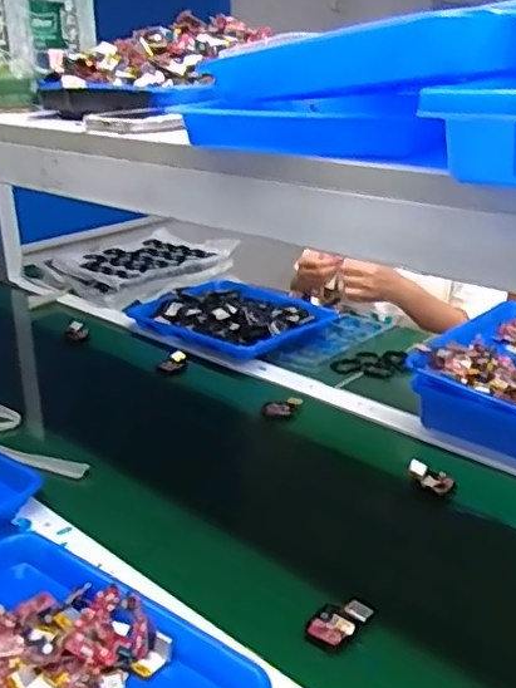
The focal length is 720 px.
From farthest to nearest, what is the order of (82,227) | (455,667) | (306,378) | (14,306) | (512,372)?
(82,227)
(14,306)
(306,378)
(512,372)
(455,667)

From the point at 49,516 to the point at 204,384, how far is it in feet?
1.104

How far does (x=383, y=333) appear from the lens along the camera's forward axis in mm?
1209

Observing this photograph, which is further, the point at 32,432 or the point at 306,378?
the point at 32,432

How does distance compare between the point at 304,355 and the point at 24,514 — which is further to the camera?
the point at 304,355

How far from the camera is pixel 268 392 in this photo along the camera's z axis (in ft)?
3.345

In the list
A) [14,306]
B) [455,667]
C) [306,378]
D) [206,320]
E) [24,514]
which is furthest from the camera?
[14,306]

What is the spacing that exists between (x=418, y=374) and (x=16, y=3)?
613 millimetres

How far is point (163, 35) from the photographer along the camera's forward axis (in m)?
0.752

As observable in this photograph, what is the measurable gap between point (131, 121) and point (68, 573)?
44.7 centimetres

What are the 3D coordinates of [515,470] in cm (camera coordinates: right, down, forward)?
(31.1, 15.2, 86.1)

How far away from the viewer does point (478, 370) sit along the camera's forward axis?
0.884 metres

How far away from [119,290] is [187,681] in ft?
2.878

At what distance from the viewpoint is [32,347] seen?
159.3 centimetres

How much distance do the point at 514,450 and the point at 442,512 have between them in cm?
14.0

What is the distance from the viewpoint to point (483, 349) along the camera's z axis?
0.940m

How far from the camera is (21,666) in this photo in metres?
0.577

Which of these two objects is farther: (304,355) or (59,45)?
(304,355)

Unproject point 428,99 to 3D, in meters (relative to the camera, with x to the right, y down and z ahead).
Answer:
(0.077, -0.111, 0.317)

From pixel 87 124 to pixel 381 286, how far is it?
776 mm

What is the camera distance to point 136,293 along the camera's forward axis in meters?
1.360

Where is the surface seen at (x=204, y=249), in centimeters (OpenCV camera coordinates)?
(-11.7, -20.8, 157.6)

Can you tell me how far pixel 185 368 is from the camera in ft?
3.678
